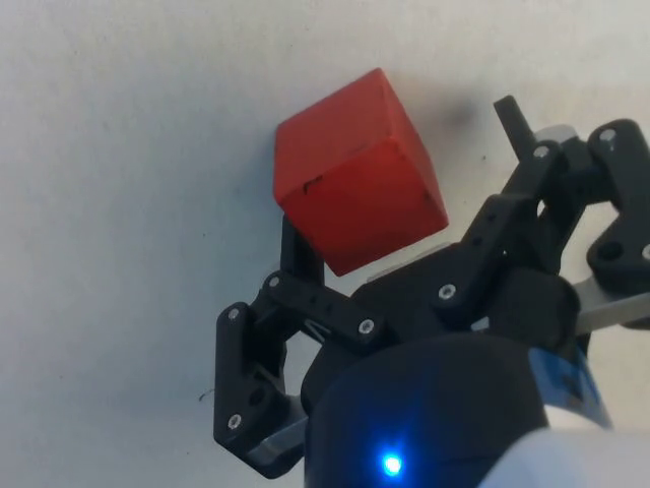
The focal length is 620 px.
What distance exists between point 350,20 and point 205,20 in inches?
2.11

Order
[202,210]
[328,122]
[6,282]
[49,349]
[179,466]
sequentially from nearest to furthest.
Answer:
[328,122]
[202,210]
[6,282]
[49,349]
[179,466]

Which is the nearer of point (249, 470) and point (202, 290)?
point (202, 290)

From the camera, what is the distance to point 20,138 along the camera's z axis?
0.854 ft

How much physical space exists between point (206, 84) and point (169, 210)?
6.7cm

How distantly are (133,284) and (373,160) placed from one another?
16.3 cm

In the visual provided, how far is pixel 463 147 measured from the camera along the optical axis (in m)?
0.269

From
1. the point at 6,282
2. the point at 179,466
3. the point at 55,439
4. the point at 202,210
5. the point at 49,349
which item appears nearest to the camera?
the point at 202,210

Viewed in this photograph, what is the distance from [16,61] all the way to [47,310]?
140 millimetres

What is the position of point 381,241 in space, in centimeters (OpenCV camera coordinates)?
(2.1, -0.5, 23.3)

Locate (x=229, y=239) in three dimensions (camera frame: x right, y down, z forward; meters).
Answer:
(-0.048, -0.008, 0.299)

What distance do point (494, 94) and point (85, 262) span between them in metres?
0.206

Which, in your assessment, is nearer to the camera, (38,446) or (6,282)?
(6,282)

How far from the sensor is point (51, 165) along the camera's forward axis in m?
0.269

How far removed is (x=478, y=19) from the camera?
9.15 inches

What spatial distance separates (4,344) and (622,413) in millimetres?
382

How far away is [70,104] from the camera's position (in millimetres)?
250

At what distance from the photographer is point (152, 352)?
1.158 feet

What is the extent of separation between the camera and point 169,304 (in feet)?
1.075

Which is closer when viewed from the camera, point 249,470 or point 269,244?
point 269,244

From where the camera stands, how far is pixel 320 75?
0.245 meters

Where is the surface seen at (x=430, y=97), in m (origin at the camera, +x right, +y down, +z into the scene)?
(0.042, -0.064, 0.252)

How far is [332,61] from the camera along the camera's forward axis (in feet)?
0.791
